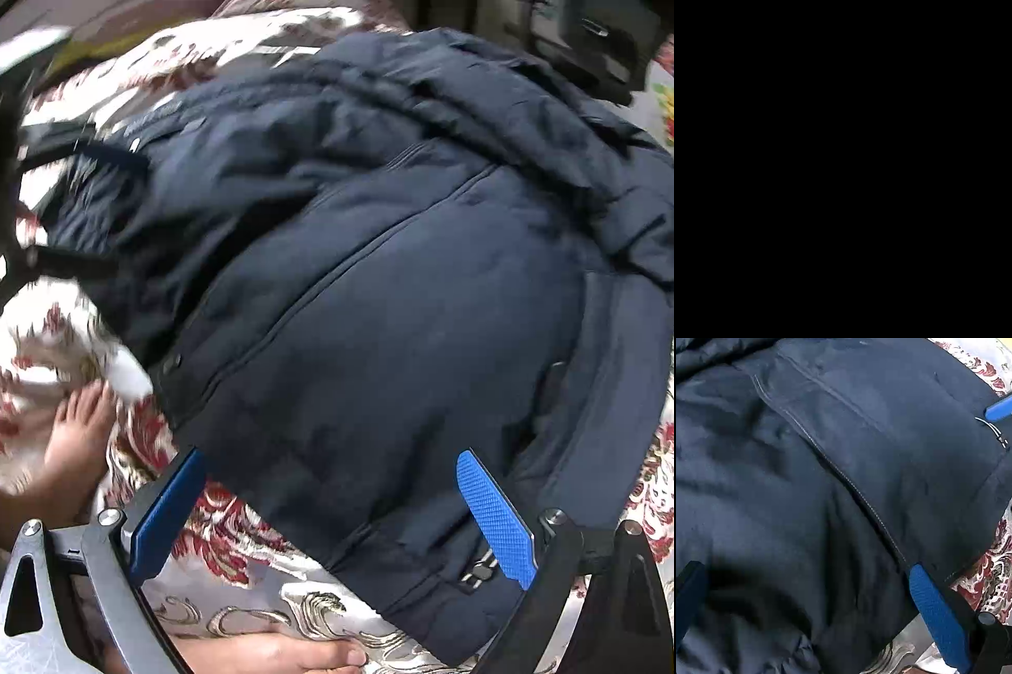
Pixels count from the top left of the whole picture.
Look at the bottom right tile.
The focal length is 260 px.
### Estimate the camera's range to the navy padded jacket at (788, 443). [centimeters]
17.4 centimeters

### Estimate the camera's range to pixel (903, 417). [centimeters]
20.9 centimeters

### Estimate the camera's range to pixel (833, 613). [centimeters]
13.4 centimeters

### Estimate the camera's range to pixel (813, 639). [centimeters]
12.4 centimeters

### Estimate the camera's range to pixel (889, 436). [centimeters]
19.7 centimeters

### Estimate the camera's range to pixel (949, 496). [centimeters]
19.4 centimeters

